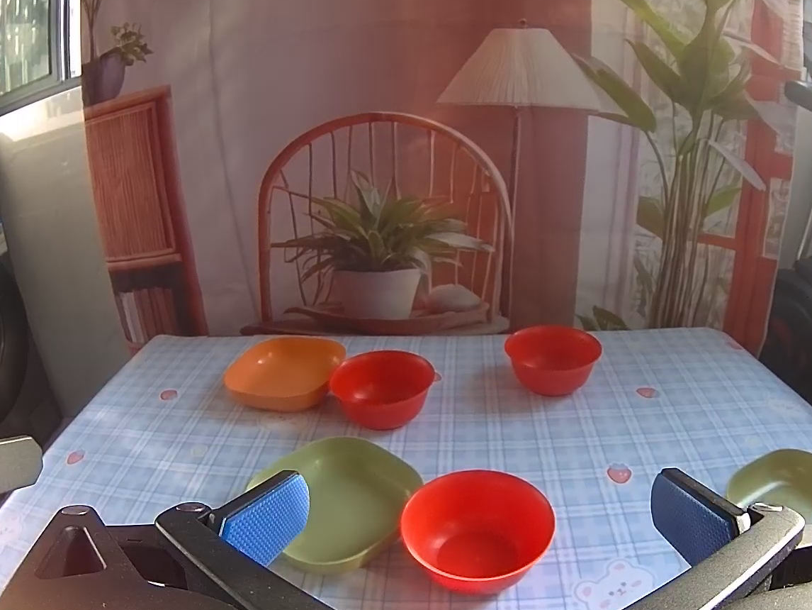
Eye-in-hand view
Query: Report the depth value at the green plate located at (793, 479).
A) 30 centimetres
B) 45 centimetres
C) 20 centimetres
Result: B
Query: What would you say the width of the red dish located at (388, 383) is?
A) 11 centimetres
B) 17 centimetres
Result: A
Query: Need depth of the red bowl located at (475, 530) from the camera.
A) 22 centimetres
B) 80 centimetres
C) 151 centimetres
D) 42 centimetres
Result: D
